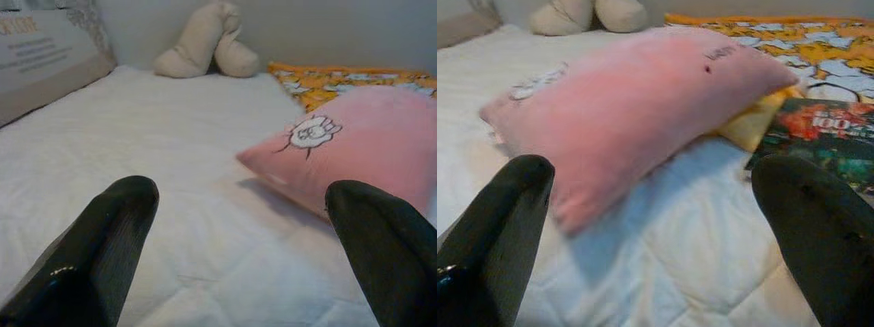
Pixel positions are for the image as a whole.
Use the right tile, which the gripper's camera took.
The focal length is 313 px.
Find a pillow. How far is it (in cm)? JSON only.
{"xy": [630, 107], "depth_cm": 31.4}
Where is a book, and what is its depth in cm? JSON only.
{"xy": [828, 133], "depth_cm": 40.9}
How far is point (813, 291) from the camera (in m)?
0.08
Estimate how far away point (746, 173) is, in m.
0.39
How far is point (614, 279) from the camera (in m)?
0.30
